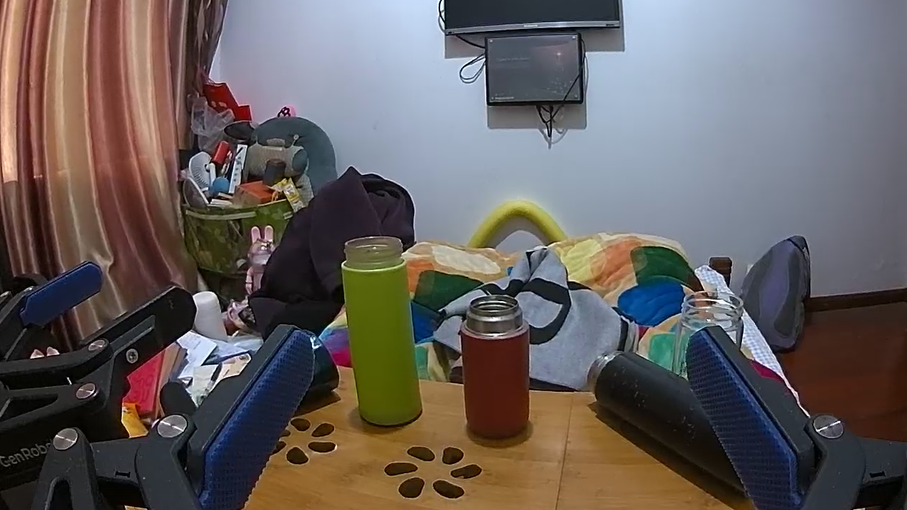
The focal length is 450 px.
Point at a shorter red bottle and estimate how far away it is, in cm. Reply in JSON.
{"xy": [496, 331], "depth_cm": 36.6}
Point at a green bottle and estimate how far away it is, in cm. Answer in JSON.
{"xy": [375, 282], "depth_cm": 37.7}
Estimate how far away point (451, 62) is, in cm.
188.9
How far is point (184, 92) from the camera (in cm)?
182.8
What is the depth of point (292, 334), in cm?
9.8
